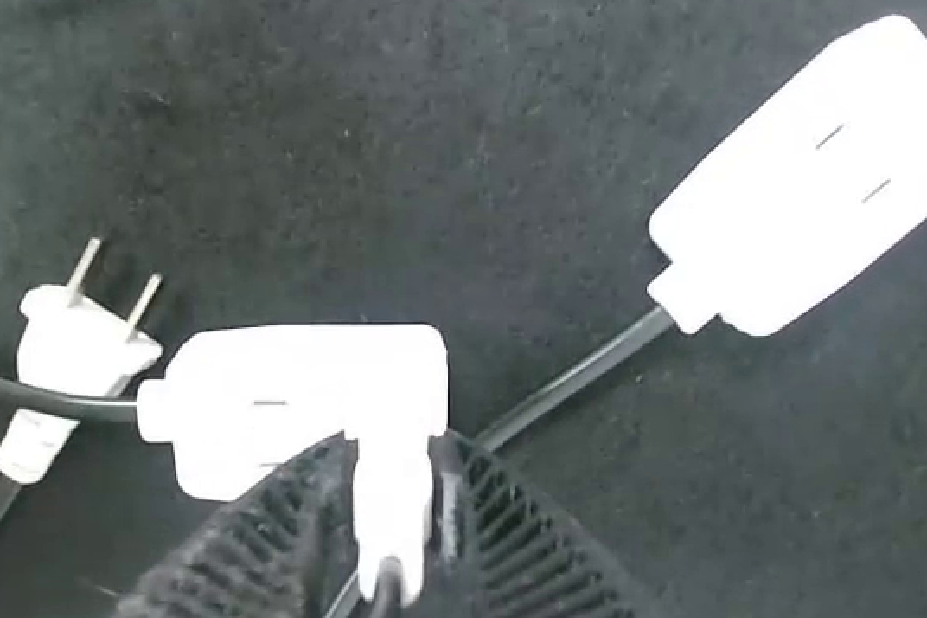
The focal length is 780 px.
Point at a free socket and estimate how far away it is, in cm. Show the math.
Pixel: (829, 172)
Opposite edges: (748, 118), (869, 263)
Size in pixels = sqrt((869 - 748)^2 + (263 - 118)^2) = 189 px
True size ≈ 3.1 cm
Distance from the camera = focal length * true size / size in pixels = 780 * 3.1 / 189 = 12.8 cm
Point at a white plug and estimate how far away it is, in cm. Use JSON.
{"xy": [396, 495], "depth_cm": 11.2}
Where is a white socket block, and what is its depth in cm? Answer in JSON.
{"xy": [294, 399], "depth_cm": 13.3}
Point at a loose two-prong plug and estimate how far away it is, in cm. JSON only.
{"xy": [76, 333], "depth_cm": 14.7}
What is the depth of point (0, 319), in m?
0.15
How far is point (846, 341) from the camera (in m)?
0.15
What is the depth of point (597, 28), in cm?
14.2
